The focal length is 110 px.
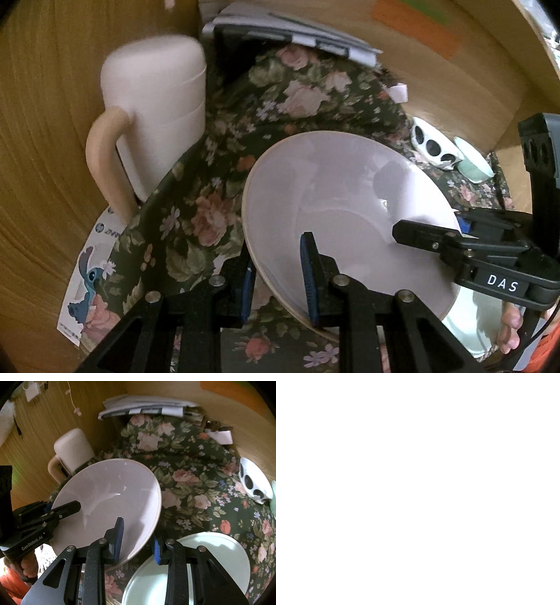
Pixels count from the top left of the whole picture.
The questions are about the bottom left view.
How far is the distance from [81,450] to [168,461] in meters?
0.21

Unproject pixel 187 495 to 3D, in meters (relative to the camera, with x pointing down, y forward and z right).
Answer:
(0.001, 0.189, 0.100)

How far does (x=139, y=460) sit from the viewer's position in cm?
26.3

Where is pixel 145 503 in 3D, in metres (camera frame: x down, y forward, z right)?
(0.010, 0.127, 0.013)

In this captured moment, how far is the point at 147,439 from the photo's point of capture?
0.22m

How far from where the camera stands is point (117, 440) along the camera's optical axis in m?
0.26

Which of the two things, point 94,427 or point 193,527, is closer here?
point 193,527

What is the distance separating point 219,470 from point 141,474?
21.9 cm

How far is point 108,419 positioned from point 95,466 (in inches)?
8.51

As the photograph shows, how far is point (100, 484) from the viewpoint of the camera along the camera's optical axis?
16.8cm

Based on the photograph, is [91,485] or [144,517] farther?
[91,485]

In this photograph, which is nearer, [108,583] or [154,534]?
[154,534]

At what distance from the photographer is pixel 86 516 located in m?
0.16

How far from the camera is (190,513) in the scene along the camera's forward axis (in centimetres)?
16.8

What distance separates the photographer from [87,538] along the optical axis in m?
0.13

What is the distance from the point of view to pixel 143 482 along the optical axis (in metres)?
0.13

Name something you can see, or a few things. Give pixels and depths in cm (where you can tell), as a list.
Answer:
- large white bowl [110, 498]: 16.7 cm
- white jug [72, 450]: 17.8 cm
- pale green plate [227, 559]

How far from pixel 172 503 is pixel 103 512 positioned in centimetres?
12.1
